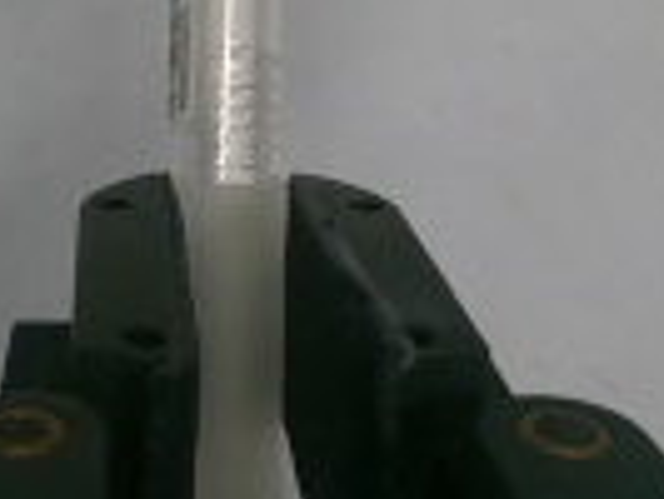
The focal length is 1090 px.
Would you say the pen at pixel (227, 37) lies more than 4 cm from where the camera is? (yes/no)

Yes

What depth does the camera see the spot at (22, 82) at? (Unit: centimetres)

~14.1 cm

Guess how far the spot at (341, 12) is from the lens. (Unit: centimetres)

~15.7 cm

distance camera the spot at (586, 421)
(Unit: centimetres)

~8.1 cm

